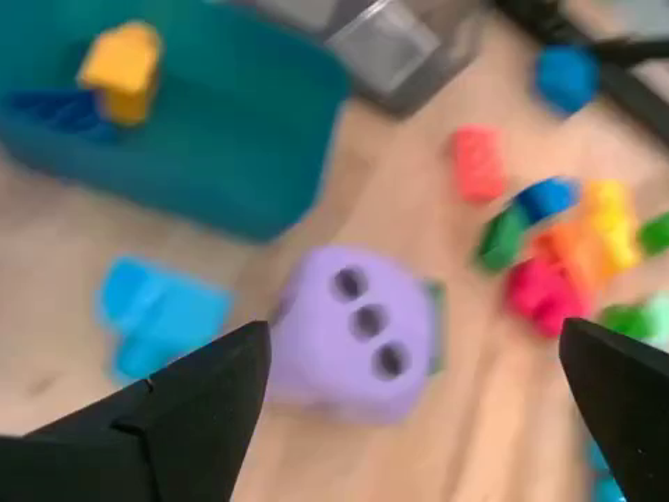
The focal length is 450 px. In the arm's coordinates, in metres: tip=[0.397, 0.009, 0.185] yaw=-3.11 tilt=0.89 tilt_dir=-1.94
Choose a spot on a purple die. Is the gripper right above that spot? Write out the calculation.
Purple die: pixel (357, 332)
Where the gripper would land: (251, 413)
Offset right in the image ≈ 0.032 m
Offset up in the image ≈ 0.032 m
Image right, in the arm's axes = (cos(yaw), sin(yaw)) = (cos(-3.11), sin(-3.11)) = (-1.000, -0.032)
Image up, in the arm's axes = (-sin(yaw), cos(yaw)) = (0.032, -1.000)
Move = offset right × image right + offset up × image up = 0.032 × (-1.000, -0.032) + 0.032 × (0.032, -1.000) = (-0.031, -0.033) m
New position = tip + move = (0.397, 0.009) + (-0.031, -0.033) = (0.366, -0.024) m
Distance to move = √((-0.031)² + (-0.033)²) = 0.045 m
Lined up (within 0.02 m)? 0.045 ≥ 0.02, so no
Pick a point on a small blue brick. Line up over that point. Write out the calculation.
Small blue brick: pixel (156, 310)
Where the gripper would land: (251, 413)
Offset right in the image ≈ -0.061 m
Offset up in the image ≈ 0.045 m
Image right, in the arm's axes = (cos(yaw), sin(yaw)) = (cos(-3.11), sin(-3.11)) = (-1.000, -0.032)
Image up, in the arm's axes = (-sin(yaw), cos(yaw)) = (0.032, -1.000)
Move = offset right × image right + offset up × image up = -0.061 × (-1.000, -0.032) + 0.045 × (0.032, -1.000) = (0.062, -0.043) m
New position = tip + move = (0.397, 0.009) + (0.062, -0.043) = (0.459, -0.034) m
Distance to move = √(0.062² + (-0.043)²) = 0.075 m
Already lined up (within 0.02 m)? 0.075 ≥ 0.02, so no
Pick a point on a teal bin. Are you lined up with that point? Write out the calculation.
Teal bin: pixel (201, 154)
Where the gripper would land: (251, 413)
Offset right in the image ≈ -0.054 m
Offset up in the image ≈ 0.164 m
Image right, in the arm's axes = (cos(yaw), sin(yaw)) = (cos(-3.11), sin(-3.11)) = (-1.000, -0.032)
Image up, in the arm's axes = (-sin(yaw), cos(yaw)) = (0.032, -1.000)
Move = offset right × image right + offset up × image up = -0.054 × (-1.000, -0.032) + 0.164 × (0.032, -1.000) = (0.059, -0.162) m
New position = tip + move = (0.397, 0.009) + (0.059, -0.162) = (0.456, -0.153) m
Distance to move = √(0.059² + (-0.162)²) = 0.172 m
Lined up (within 0.02 m)? 0.172 ≥ 0.02, so no
